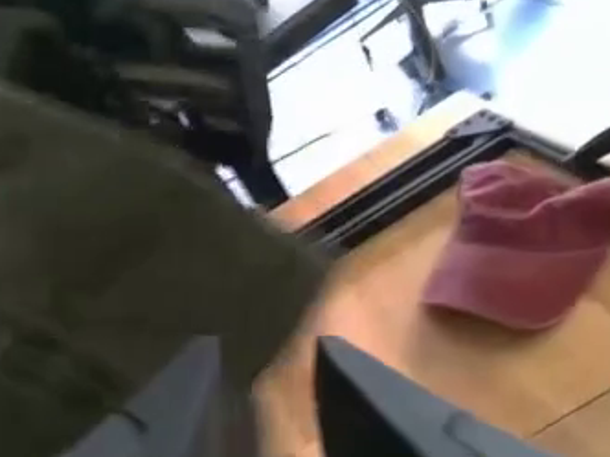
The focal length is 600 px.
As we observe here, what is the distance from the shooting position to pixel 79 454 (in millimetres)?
59

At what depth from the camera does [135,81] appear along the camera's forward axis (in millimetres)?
192

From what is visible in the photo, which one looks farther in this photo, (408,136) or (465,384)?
(408,136)

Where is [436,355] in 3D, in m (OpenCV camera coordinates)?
(0.119, 0.118, 0.569)

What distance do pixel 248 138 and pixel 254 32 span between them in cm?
3.2

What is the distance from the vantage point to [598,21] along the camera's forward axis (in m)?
2.829

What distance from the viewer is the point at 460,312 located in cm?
59.7

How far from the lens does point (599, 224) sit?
0.558 meters

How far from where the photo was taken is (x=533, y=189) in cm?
60.7

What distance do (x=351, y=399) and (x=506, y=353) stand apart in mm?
492

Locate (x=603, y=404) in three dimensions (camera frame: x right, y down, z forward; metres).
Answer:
(0.219, 0.132, 0.470)

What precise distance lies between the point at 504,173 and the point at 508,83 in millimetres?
2298

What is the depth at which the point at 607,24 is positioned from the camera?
2773mm

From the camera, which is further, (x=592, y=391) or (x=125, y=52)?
(x=592, y=391)

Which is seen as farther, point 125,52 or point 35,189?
point 125,52

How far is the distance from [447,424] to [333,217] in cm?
73.3

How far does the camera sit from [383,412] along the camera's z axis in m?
0.075

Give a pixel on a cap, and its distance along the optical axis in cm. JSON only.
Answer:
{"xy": [530, 245], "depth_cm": 56.7}
